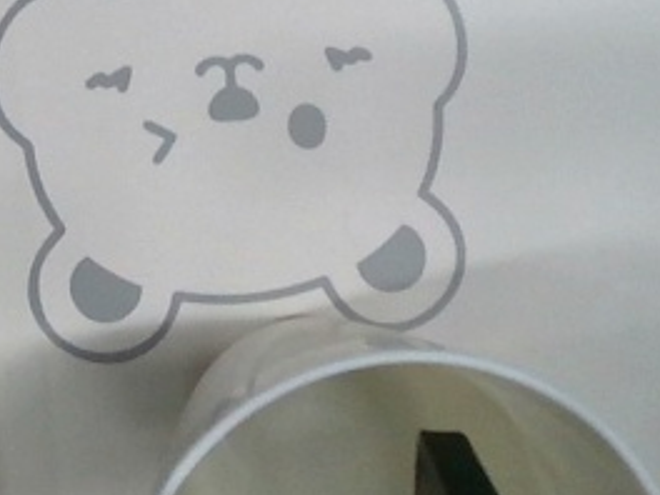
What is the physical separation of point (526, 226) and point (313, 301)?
0.05 m

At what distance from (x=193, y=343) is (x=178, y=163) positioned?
0.04 meters

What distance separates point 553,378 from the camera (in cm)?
22.4

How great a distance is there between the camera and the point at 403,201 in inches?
8.43

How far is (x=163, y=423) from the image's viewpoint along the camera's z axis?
0.691 ft

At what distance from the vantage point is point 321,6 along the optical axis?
207 millimetres

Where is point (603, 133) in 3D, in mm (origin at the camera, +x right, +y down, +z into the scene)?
(59, -25, 220)

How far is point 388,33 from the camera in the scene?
21.0 cm

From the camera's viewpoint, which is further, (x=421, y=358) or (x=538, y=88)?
(x=538, y=88)

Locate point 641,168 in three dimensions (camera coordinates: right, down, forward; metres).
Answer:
(0.068, -0.018, 0.222)

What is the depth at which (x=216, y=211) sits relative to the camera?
0.681ft

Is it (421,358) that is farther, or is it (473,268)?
(473,268)

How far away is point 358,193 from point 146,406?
2.53 inches

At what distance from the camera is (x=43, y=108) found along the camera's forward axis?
199mm

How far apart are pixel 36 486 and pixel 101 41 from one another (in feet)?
0.31

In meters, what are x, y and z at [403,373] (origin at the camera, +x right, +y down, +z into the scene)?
(0.015, 0.026, 0.215)

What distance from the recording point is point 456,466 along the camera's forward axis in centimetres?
14.5

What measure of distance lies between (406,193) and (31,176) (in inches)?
3.18

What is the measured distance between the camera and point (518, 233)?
21.9 centimetres
